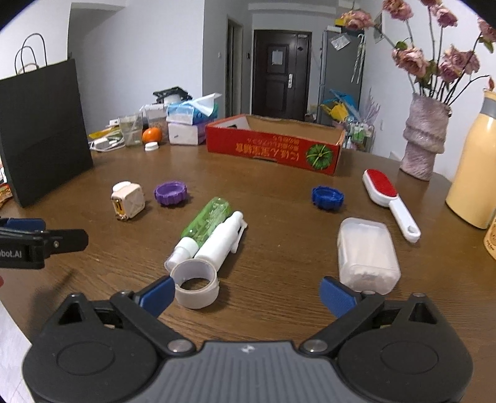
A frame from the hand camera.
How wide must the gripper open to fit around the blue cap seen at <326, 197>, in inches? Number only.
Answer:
2.1
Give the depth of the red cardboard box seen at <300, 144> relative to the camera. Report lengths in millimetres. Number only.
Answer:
470
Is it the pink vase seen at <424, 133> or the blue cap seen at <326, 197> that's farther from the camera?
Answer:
pink vase
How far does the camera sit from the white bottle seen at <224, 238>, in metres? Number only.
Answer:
0.255
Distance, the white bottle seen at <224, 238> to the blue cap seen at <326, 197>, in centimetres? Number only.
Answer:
19.6
